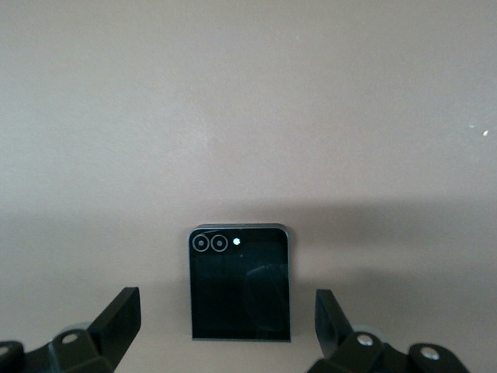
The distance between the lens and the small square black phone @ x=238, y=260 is 8.6 in.
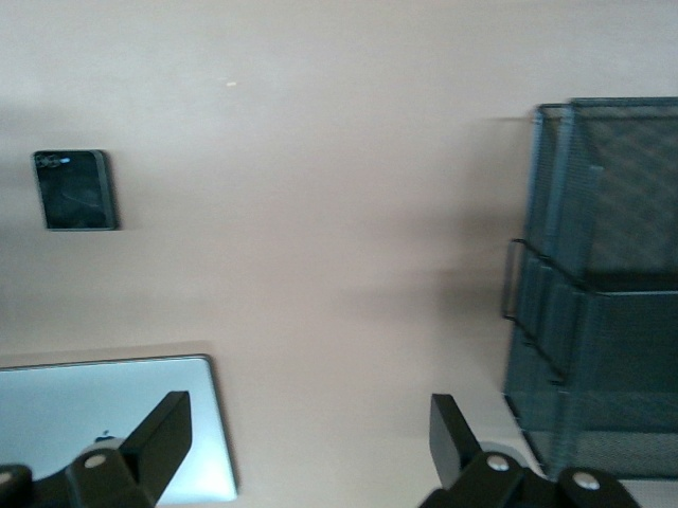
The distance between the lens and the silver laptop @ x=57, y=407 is 19.9 in.
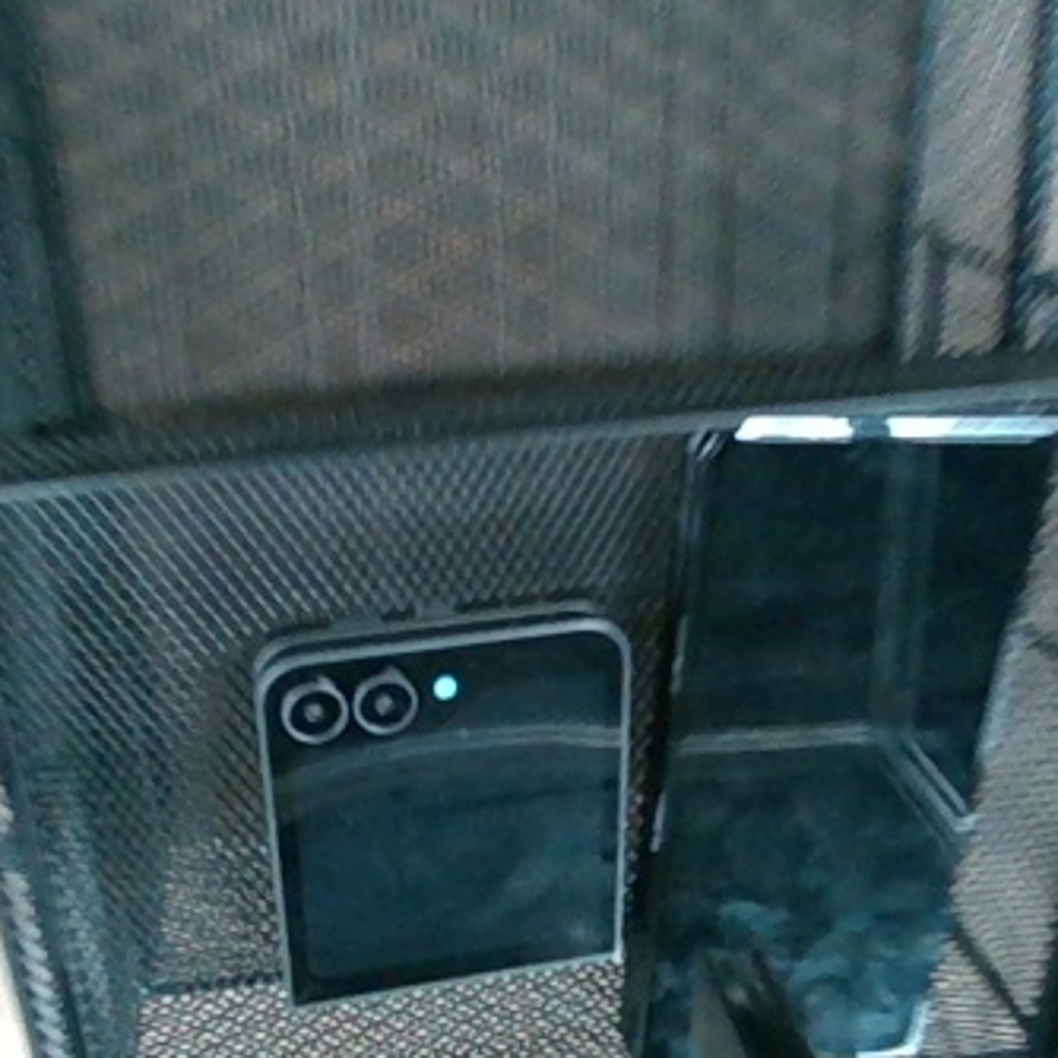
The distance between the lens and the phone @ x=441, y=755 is 9.4 in.
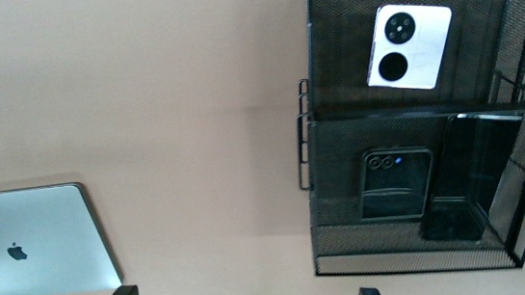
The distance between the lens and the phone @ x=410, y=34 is 15.1 in.
